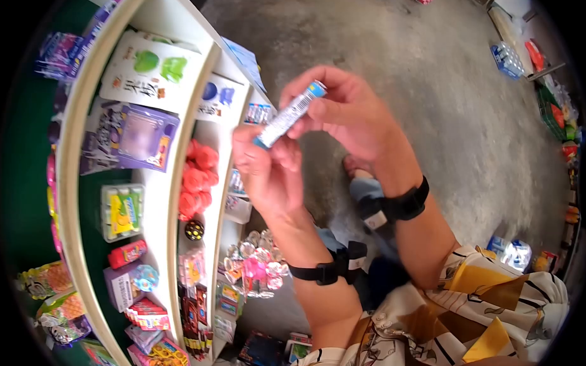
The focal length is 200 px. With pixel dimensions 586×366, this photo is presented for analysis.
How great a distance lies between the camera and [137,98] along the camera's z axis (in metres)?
0.235

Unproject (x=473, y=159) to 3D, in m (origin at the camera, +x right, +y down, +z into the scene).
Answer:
(0.908, -0.125, 0.663)

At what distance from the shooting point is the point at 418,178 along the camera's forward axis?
0.667 ft

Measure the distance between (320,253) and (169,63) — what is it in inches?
16.09

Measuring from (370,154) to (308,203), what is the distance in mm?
592

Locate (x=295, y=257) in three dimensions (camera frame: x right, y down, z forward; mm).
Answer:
(3, 103, 259)

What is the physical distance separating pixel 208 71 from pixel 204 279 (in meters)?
0.604

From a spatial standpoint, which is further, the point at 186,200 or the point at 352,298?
the point at 186,200

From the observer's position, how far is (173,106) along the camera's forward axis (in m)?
0.280

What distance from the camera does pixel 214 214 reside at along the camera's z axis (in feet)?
1.719

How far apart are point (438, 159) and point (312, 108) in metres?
0.835

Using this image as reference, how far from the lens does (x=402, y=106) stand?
28.29 inches

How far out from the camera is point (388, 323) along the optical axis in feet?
0.644

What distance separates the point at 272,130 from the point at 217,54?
282 millimetres

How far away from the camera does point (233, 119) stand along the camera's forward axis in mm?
508

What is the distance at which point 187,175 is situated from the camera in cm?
43.1

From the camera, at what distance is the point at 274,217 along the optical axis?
0.791 ft

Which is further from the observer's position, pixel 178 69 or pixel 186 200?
pixel 186 200

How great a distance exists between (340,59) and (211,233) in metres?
0.905

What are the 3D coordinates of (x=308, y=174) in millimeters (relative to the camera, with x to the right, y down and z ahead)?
(63, -35, 778)
